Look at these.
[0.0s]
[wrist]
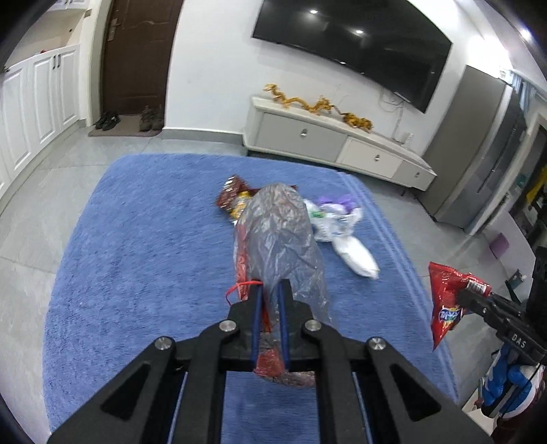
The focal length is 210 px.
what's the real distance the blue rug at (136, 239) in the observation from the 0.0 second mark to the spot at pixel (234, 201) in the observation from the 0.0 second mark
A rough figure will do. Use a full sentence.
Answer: The spot at pixel (234, 201) in the observation from the 0.0 second mark lies at a distance from the blue rug at (136, 239) in the observation from the 0.0 second mark of about 16 cm.
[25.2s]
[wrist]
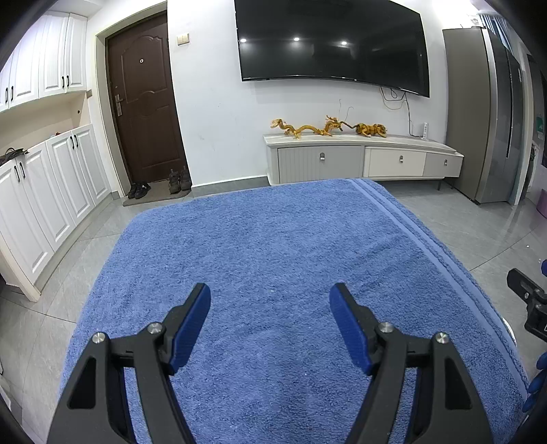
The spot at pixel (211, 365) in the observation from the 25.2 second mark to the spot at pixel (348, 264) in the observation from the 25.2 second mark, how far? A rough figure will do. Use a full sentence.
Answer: The distance separating the spot at pixel (211, 365) in the observation from the 25.2 second mark and the spot at pixel (348, 264) in the observation from the 25.2 second mark is roughly 21 cm.
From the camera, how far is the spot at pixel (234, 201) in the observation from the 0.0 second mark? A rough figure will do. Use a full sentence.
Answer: The spot at pixel (234, 201) in the observation from the 0.0 second mark has a depth from the camera of 32 cm.
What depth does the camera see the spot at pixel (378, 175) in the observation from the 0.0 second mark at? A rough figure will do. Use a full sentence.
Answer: In camera coordinates, the spot at pixel (378, 175) in the observation from the 0.0 second mark has a depth of 153 cm.
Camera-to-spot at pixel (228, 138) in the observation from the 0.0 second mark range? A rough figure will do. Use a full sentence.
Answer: The estimated depth of the spot at pixel (228, 138) in the observation from the 0.0 second mark from the camera is 145 cm.
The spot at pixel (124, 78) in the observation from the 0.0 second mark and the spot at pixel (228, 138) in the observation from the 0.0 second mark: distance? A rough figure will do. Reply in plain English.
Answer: Straight-line distance, the spot at pixel (124, 78) in the observation from the 0.0 second mark to the spot at pixel (228, 138) in the observation from the 0.0 second mark: 132 cm.
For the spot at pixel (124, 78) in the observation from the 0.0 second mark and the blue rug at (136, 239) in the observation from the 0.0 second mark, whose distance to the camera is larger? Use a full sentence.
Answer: From the camera's viewpoint, the farther of the spot at pixel (124, 78) in the observation from the 0.0 second mark and the blue rug at (136, 239) in the observation from the 0.0 second mark is the spot at pixel (124, 78) in the observation from the 0.0 second mark.
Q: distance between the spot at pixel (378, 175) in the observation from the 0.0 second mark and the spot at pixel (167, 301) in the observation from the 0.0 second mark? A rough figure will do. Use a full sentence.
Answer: A straight line from the spot at pixel (378, 175) in the observation from the 0.0 second mark to the spot at pixel (167, 301) in the observation from the 0.0 second mark would be 175 cm long.
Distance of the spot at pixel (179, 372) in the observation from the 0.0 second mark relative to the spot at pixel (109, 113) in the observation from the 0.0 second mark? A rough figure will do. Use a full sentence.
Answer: The distance of the spot at pixel (109, 113) in the observation from the 0.0 second mark from the spot at pixel (179, 372) in the observation from the 0.0 second mark is about 227 cm.
